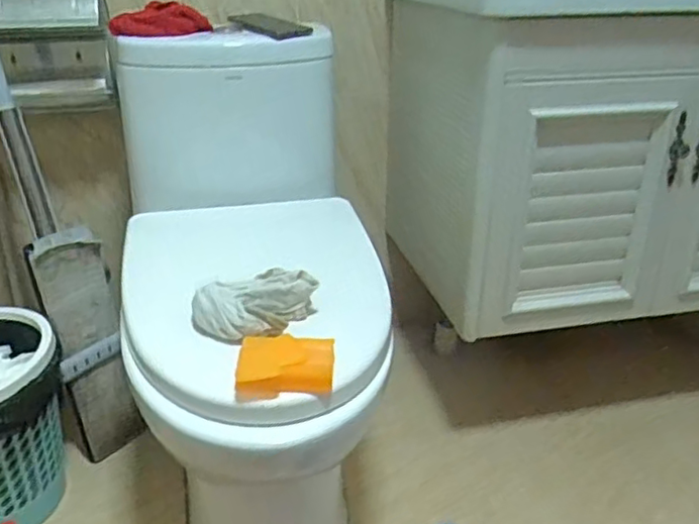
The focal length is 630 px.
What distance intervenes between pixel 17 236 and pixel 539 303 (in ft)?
3.143

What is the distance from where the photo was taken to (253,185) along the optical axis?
104.3 centimetres

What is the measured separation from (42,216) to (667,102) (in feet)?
3.149

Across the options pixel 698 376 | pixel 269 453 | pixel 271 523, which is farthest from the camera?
pixel 698 376

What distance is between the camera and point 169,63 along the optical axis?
95.8cm

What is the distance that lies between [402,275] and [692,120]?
670 millimetres

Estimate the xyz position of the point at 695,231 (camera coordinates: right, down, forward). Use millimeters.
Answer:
(529, -47, 977)

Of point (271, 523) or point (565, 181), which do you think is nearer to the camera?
point (271, 523)

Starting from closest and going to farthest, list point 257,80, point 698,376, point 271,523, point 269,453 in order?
point 269,453 → point 271,523 → point 257,80 → point 698,376

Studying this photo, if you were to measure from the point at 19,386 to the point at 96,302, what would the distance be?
0.698ft

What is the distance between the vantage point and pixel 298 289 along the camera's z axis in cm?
75.3

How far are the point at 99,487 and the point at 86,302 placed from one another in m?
0.305

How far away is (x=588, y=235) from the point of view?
1038 millimetres

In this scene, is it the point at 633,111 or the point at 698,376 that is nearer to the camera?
the point at 633,111

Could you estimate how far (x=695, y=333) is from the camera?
1.222m

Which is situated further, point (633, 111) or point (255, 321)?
point (633, 111)

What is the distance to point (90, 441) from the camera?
1.095 meters

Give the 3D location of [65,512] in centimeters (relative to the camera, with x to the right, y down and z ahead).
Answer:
(-45.2, 39.7, 102.1)

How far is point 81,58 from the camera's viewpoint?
1.074m

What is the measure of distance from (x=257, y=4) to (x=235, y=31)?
0.181m

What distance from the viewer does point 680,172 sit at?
96.1 centimetres

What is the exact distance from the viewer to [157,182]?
1038 mm

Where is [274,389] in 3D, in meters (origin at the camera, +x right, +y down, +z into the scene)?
(-0.078, 0.132, 0.664)
